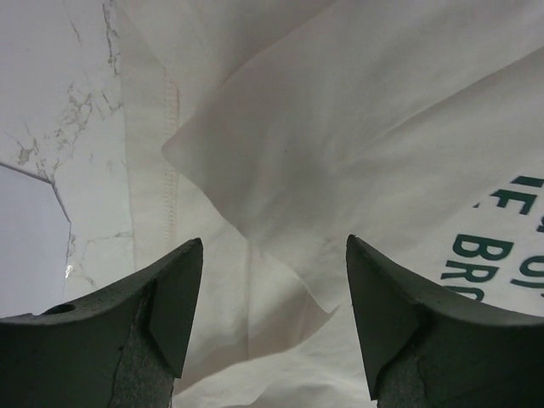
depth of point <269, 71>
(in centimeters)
Around 14.5 cm
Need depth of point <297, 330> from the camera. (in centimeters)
Around 21.6 cm
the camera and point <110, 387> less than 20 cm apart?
Yes
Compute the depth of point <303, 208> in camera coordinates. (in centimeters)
Around 17.7 cm
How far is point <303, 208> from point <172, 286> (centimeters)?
Around 8.8 cm
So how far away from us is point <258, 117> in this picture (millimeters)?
Around 155 mm
